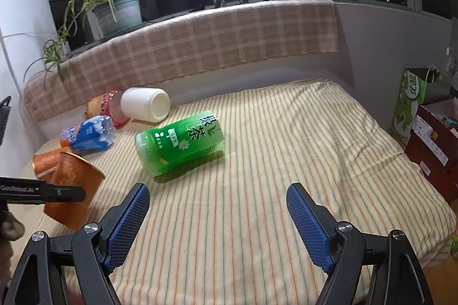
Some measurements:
> Is the white cup at pixel <147, 104> narrow enough for a parallel gripper with a 4.4 cm stroke?
nope
> I need the white cup at pixel <147, 104> at the orange paper cup at pixel <74, 171>. Do I move it left or right in the picture?
left
> As seen in the frame, should the orange paper cup at pixel <74, 171> be carried up or down to reach the white cup at pixel <147, 104>?
up
> Which way, closer to the camera or farther from it, must the white cup at pixel <147, 104> be carried to arrive at the orange paper cup at pixel <74, 171>?
closer
> In the robot's view, is the green bottle at pixel <197, 136> wider than 13 cm?
nope
> right or left: where does the green bottle at pixel <197, 136> have to go to get to the orange paper cup at pixel <74, 171>?
left
